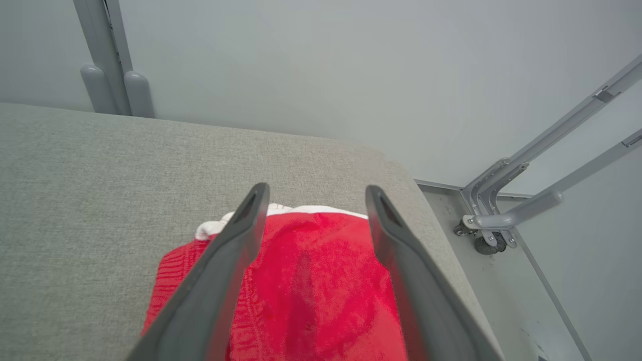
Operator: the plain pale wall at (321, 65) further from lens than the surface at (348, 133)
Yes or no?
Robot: No.
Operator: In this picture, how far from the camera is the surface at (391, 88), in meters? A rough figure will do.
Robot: About 0.53 meters.
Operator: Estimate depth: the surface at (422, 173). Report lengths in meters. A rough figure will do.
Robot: Approximately 0.77 meters.
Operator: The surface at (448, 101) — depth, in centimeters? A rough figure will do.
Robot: About 56 centimeters from the camera.
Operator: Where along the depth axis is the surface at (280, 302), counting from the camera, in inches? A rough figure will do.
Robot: It's about 6 inches away.
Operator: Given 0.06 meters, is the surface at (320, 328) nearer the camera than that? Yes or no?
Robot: No.
